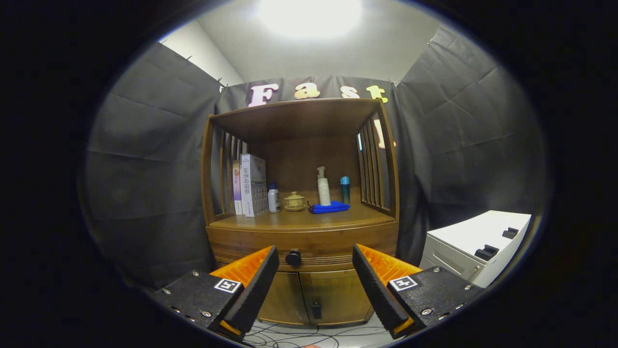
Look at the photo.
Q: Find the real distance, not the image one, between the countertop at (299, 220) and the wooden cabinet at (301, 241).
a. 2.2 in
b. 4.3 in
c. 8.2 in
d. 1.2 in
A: b
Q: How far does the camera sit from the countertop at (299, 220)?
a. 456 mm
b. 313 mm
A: a
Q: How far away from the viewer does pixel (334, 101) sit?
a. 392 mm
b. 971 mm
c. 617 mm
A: a
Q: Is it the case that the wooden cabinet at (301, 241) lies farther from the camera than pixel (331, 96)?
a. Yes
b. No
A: b
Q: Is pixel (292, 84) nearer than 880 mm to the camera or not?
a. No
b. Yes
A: a
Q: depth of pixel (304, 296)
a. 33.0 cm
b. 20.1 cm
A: a
